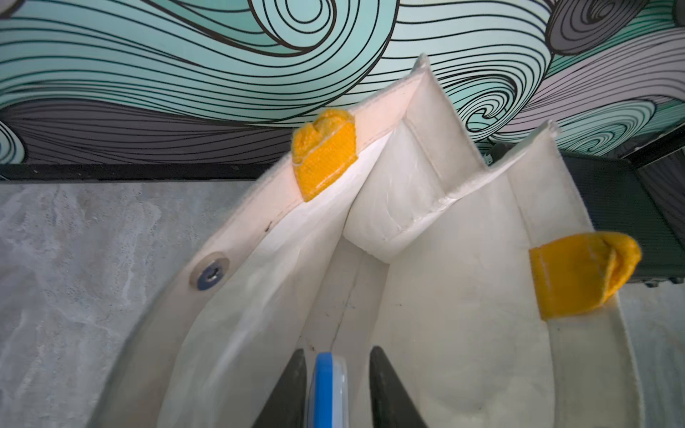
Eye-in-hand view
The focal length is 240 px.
hand-frame displacement to the folded gusset at (393, 207) (millimeters) = right by 44, up by 9 and forward by 111
